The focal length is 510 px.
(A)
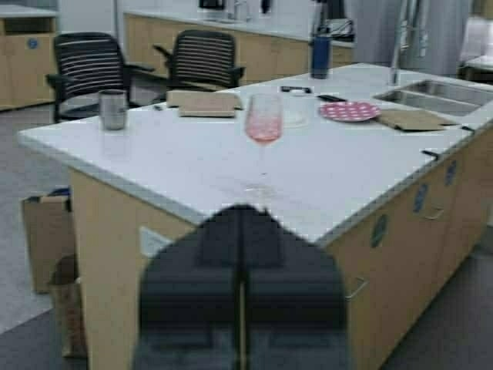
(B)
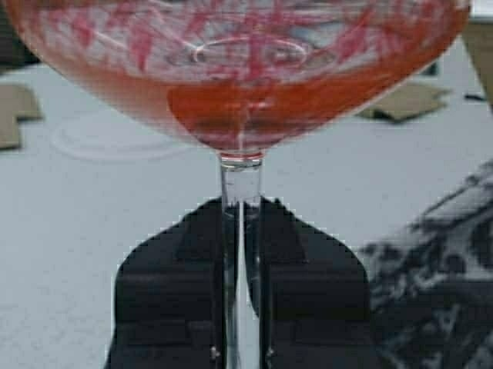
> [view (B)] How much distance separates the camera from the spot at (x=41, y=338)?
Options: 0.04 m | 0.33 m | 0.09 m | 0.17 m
0.33 m
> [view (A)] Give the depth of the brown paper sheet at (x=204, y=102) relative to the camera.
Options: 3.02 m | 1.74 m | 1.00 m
1.74 m
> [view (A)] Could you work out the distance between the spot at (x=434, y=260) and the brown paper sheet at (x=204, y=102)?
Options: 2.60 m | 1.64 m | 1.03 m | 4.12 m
1.03 m
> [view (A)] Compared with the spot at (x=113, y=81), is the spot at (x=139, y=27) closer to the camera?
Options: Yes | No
No
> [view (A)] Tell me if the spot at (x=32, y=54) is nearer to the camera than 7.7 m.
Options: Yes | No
Yes
